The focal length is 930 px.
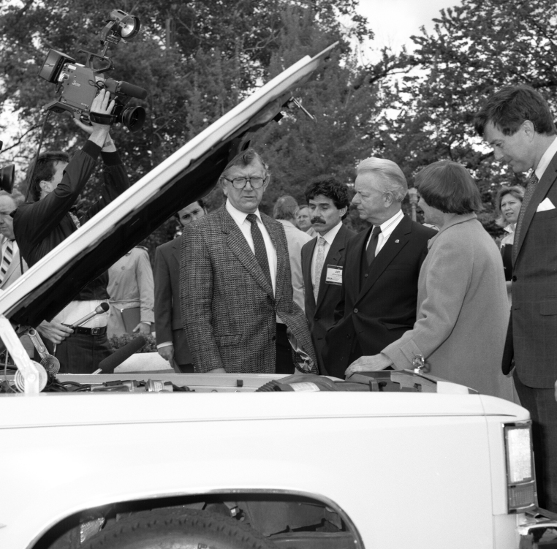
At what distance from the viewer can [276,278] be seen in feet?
16.3

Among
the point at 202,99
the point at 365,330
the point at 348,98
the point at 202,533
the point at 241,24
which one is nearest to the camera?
the point at 202,533

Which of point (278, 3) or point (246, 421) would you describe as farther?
point (278, 3)

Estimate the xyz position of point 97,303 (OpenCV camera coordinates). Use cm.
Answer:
(-108, 17, 556)

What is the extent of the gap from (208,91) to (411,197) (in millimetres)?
16921

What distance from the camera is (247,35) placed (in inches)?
1502

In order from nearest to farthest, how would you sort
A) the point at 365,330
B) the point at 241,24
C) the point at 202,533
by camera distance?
the point at 202,533
the point at 365,330
the point at 241,24

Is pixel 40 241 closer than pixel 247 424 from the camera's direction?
No

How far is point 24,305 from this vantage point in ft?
9.97

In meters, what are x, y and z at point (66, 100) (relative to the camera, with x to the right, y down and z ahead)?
(-0.95, -0.78, 4.20)

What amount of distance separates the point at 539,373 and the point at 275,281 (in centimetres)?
172

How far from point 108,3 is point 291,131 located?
1416 cm

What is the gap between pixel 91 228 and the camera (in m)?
2.80

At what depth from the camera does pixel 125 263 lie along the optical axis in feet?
29.1

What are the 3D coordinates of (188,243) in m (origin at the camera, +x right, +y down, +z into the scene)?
(-0.47, -0.16, 4.88)

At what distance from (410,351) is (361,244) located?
108cm

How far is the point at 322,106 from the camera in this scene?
23.7 m

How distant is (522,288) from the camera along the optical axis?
149 inches

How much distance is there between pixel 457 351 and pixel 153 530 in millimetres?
2083

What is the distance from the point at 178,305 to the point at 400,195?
186 centimetres

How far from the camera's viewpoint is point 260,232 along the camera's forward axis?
5055 mm

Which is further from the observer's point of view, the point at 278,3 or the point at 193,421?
the point at 278,3

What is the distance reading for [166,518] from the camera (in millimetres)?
2643
